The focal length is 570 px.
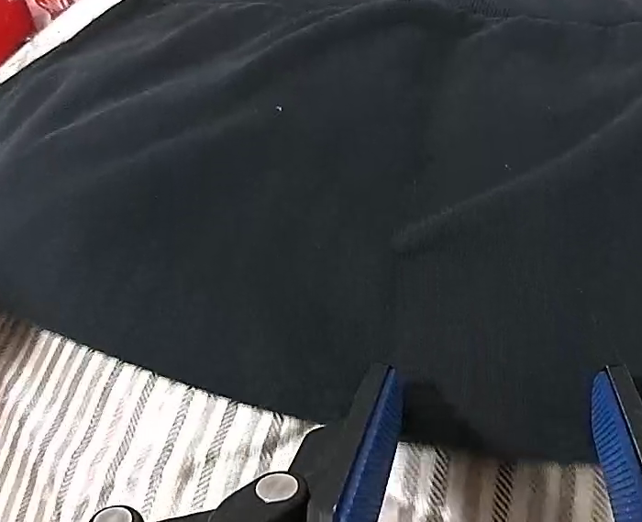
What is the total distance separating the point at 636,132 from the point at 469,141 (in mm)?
57

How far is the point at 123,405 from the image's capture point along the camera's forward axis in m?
0.180

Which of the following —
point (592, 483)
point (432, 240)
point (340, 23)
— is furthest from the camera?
point (340, 23)

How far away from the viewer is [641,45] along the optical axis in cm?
20.2

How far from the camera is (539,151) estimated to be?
0.563 feet

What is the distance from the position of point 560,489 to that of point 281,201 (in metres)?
0.120

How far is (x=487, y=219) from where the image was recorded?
158 millimetres

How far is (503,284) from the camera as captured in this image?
0.146 metres

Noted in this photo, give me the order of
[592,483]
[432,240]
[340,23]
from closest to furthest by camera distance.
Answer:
[592,483] → [432,240] → [340,23]

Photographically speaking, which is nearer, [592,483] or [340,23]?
[592,483]

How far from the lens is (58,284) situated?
192 millimetres

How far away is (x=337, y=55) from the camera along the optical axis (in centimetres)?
22.1

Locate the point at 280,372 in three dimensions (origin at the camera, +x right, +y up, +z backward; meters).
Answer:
(-0.012, -0.031, -0.156)

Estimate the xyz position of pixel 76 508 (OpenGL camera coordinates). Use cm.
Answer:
(-8.3, -7.6, -15.7)

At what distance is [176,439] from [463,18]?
0.667ft

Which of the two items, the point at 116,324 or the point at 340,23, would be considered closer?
the point at 116,324

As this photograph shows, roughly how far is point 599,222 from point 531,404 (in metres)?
0.059

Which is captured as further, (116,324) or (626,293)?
(116,324)

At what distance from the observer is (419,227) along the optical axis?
0.164 meters

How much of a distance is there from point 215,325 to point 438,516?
0.084 m

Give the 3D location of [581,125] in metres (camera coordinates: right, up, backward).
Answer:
(0.088, 0.047, -0.175)

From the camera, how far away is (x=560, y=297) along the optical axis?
0.457 ft

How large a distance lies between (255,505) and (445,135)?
144 mm
